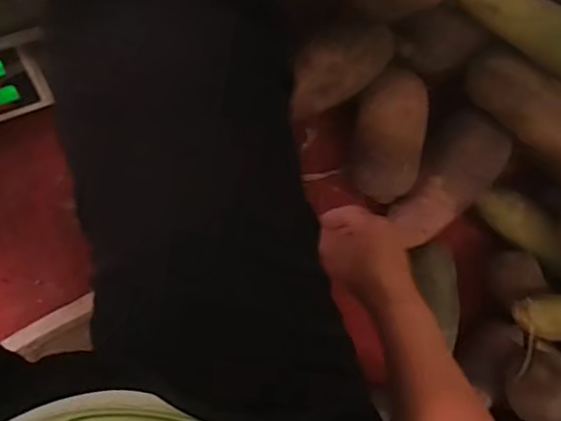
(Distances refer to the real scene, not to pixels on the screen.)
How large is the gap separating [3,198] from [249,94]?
0.394 metres

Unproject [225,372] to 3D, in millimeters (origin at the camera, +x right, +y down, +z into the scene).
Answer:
(-38, 105, 376)

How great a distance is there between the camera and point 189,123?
391 millimetres

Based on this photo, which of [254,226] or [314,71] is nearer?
[254,226]

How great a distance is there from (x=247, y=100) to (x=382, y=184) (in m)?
0.311

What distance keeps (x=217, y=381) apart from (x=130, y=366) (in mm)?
58

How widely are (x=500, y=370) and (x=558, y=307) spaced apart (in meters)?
0.111

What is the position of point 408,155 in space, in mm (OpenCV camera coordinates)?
(143, -65, 657)

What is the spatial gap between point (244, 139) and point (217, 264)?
0.090 metres

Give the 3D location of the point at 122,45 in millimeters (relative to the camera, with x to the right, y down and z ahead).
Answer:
(-116, -121, 393)

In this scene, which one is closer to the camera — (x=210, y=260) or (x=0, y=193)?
(x=210, y=260)

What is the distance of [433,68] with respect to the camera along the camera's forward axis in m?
0.650

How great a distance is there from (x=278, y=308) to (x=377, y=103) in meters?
0.345

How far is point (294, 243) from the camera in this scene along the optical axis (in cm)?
39.1

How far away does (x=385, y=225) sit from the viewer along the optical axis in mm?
524

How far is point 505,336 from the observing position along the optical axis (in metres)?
0.749

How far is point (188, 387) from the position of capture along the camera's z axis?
0.369m

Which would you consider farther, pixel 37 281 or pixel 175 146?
pixel 37 281

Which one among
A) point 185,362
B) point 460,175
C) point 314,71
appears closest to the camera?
point 185,362

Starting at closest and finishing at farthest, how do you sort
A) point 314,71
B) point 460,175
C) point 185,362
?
1. point 185,362
2. point 314,71
3. point 460,175

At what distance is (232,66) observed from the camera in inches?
15.46

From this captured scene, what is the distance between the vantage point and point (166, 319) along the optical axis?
376 millimetres

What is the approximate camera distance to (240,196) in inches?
15.46
